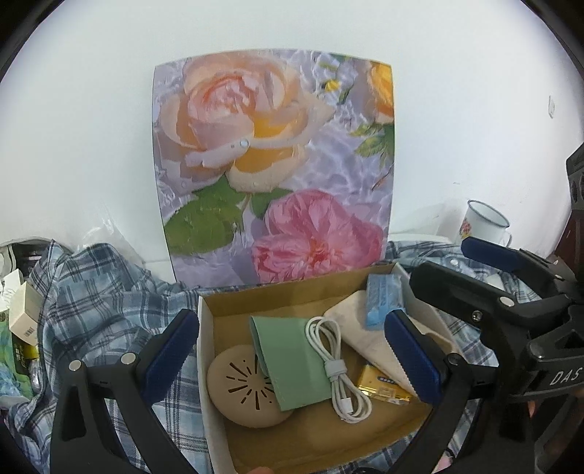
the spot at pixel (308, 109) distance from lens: 21.5 cm.
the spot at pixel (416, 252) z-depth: 30.7 cm.
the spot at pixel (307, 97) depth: 20.9 cm.
